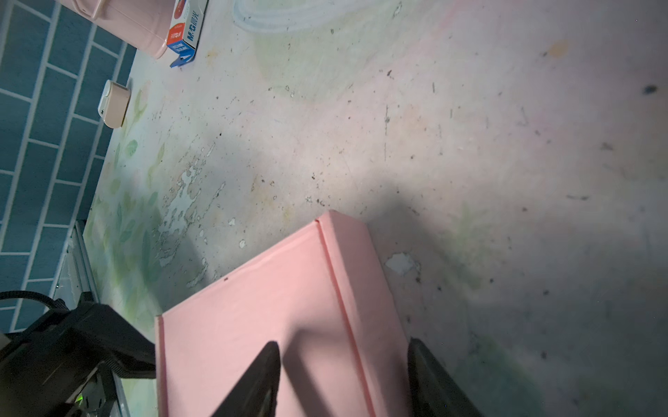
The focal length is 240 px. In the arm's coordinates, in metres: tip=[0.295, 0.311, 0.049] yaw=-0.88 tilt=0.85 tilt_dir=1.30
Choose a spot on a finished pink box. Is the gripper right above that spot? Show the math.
Finished pink box: pixel (307, 297)
Where the gripper would land: (337, 353)
Gap right in the picture ≈ -0.010 m
Gap up in the picture ≈ 0.020 m
Picture right, in the arm's axes = (cos(yaw), sin(yaw)) = (cos(-0.88), sin(-0.88)) = (0.637, -0.771)
Picture up, in the arm's axes = (-sin(yaw), cos(yaw)) = (0.771, 0.637)
Move = gap right · picture right + gap up · picture up = -0.010 · (0.637, -0.771) + 0.020 · (0.771, 0.637) = (0.009, 0.020) m
New position = tip + move = (0.295, 0.311) + (0.009, 0.020) = (0.304, 0.331) m
Distance to move = √(0.009² + 0.020²) = 0.022 m
Lined up (within 0.02 m)? 0.022 ≥ 0.02, so no
